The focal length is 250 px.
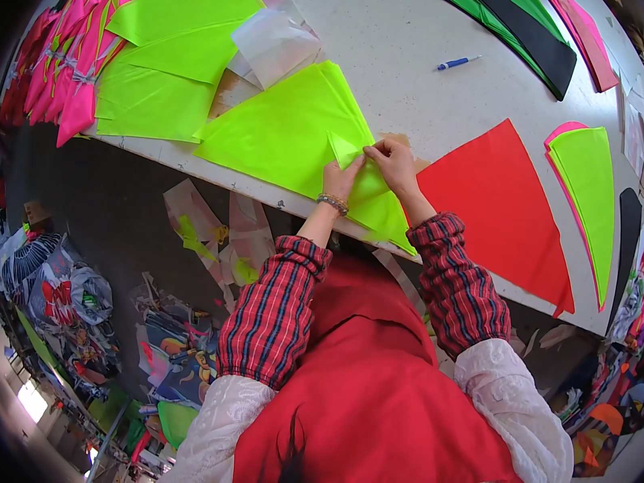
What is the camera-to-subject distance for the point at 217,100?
1.427ft

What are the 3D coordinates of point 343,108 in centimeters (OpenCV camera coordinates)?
(3.9, -25.6, 43.0)

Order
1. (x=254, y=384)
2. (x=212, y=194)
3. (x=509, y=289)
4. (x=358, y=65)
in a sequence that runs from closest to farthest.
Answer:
(x=254, y=384) → (x=358, y=65) → (x=509, y=289) → (x=212, y=194)

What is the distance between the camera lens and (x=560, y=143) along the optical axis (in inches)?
15.53

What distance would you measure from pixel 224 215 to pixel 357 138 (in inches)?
41.21

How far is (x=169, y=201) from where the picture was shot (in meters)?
1.28

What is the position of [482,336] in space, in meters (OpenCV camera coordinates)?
(0.202, 0.124, 0.253)

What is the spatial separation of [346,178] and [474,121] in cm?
32.2

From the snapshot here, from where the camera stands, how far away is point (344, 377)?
8.53 inches

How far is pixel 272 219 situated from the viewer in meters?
1.28

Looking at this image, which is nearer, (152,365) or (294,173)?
(294,173)

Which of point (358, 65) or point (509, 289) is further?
point (509, 289)

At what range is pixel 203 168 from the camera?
48.1 centimetres

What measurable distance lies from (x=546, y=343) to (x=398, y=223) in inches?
106.29

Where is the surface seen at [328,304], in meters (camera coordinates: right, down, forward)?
(0.012, 0.125, 0.483)

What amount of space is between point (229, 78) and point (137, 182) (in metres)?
1.32

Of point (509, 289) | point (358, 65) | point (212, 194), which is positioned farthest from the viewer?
point (212, 194)

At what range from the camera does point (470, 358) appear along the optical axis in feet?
0.80

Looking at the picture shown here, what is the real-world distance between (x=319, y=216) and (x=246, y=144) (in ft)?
0.73

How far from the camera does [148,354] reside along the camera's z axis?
168.2cm

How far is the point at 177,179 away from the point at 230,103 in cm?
104.3

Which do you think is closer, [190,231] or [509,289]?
[509,289]

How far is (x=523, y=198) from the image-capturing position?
1.505 feet
